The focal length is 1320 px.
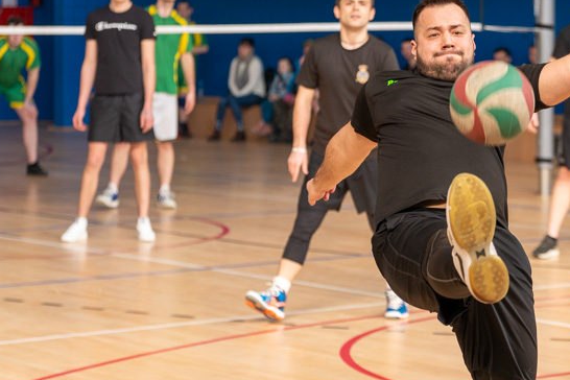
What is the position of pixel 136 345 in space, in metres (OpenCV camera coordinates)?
(-0.73, 0.76, 6.48)

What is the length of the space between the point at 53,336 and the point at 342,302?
1803 millimetres

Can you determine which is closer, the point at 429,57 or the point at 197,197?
the point at 429,57

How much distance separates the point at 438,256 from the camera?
356 centimetres

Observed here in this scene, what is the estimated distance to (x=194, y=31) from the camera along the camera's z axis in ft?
37.9

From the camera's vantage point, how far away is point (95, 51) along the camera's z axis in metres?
9.98

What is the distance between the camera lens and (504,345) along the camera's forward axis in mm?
3608

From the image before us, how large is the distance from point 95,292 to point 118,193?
5.32 m

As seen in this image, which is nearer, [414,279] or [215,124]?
[414,279]

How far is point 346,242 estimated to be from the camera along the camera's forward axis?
10.0 metres

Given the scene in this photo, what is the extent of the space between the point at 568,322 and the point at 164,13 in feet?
20.5

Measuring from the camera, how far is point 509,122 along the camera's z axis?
358cm

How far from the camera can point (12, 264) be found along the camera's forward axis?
29.4 ft

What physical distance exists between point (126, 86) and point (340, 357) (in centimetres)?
427

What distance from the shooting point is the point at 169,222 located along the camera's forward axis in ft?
36.6

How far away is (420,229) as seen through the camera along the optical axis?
3.77 metres

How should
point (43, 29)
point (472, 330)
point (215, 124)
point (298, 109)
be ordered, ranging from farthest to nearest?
point (215, 124)
point (43, 29)
point (298, 109)
point (472, 330)

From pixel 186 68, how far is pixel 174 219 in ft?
5.62

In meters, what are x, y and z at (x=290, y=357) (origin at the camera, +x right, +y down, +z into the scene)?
(0.03, 0.79, 6.21)

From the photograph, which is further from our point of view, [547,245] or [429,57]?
[547,245]

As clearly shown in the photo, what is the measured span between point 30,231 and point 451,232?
765 centimetres

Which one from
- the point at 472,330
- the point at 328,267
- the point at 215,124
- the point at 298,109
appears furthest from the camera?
the point at 215,124

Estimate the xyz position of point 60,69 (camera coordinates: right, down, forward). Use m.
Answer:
(-4.05, -2.17, 24.00)
